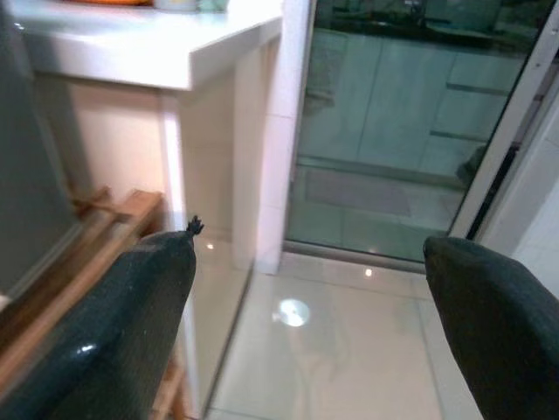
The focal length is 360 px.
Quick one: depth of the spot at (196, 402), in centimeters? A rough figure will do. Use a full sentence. Measured from the camera, the spot at (196, 402) is 65cm away.
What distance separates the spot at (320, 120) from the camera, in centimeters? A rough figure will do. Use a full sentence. In this image, the depth of the spot at (320, 120) is roughly 105cm.
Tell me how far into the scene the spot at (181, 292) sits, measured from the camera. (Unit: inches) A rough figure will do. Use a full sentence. The camera sees the spot at (181, 292) at a depth of 3in.
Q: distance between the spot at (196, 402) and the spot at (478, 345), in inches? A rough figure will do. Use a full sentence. The spot at (196, 402) and the spot at (478, 345) sit about 27in from each other.
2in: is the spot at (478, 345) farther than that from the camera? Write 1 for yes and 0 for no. 1
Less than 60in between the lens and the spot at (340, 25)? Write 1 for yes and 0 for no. 1
